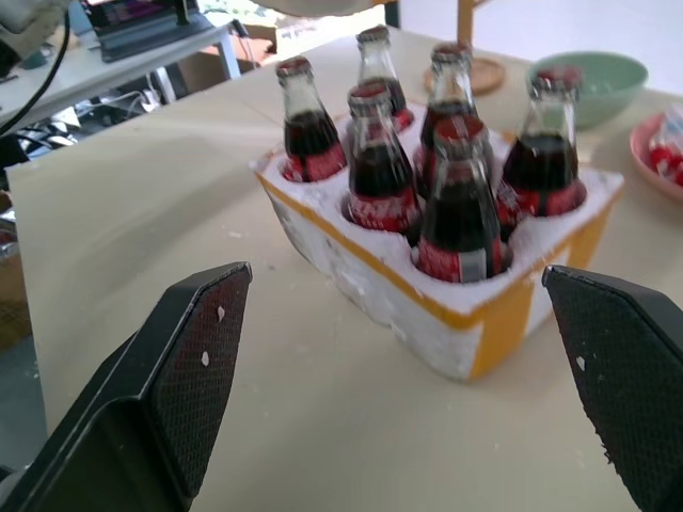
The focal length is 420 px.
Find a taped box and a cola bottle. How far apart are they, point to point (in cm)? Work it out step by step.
Taped box: pixel (463, 328), depth ~ 24.3 cm
Cola bottle: pixel (314, 149), depth ~ 34.3 cm
Gap in the image plane ~ 15.8 cm
Depth gap = 34.3 - 24.3 = 10.0 cm
Total distance = sqrt(gap in the image plane**2 + depth gap**2) = sqrt(15.8**2 + 10.0**2) = 18.7 cm
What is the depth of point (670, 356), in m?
0.062
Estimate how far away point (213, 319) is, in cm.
7.8
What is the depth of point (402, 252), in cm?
27.1
